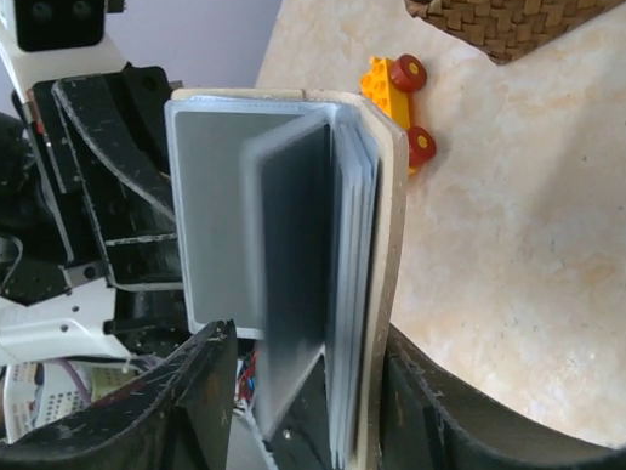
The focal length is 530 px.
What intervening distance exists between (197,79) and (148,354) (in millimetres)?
409

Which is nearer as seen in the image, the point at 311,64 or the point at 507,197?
the point at 507,197

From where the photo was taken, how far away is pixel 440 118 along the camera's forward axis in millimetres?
384

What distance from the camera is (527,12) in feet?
0.946

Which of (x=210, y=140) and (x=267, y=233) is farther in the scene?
(x=210, y=140)

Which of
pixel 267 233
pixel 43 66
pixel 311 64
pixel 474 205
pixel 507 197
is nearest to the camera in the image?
pixel 267 233

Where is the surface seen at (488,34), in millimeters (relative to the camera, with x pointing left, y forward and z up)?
(-102, 309, 116)

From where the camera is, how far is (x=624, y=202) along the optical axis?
0.258m

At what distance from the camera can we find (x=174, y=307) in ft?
1.569

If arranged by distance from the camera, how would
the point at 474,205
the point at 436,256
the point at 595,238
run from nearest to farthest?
the point at 595,238, the point at 474,205, the point at 436,256

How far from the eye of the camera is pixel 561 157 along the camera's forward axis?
11.54 inches

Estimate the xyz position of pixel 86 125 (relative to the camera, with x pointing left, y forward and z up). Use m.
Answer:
(0.099, 0.230, 0.047)

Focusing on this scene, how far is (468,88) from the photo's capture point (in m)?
0.366

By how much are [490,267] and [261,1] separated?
55.2cm

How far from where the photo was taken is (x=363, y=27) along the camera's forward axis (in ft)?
1.643

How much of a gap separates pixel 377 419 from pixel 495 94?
277mm

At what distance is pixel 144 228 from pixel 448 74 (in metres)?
0.254

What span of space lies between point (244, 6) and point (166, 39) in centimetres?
11.3

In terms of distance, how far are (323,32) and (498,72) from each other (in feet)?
0.900

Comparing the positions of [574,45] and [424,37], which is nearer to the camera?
[574,45]

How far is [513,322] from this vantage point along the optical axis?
29.9 centimetres

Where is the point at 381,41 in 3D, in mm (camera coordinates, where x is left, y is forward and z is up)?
(-60, 469, 170)

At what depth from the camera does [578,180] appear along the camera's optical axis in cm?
28.2
